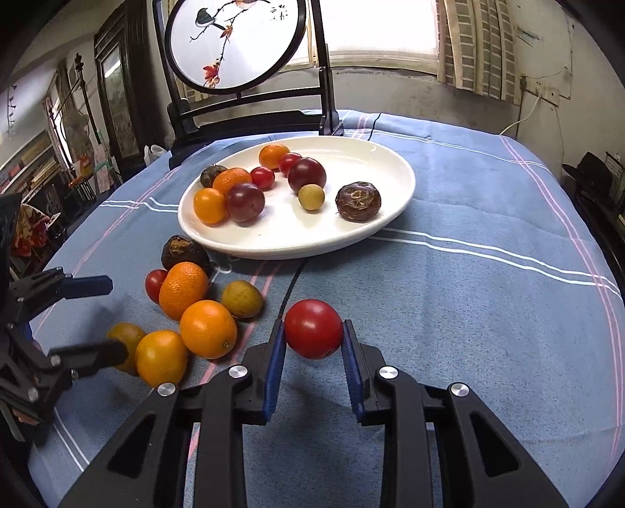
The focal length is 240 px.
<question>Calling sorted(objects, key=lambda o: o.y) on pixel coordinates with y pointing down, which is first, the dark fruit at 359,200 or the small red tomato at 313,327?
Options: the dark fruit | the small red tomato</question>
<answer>the dark fruit</answer>
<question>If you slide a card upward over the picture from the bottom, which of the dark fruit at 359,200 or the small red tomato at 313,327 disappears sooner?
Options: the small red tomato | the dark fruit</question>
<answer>the small red tomato</answer>
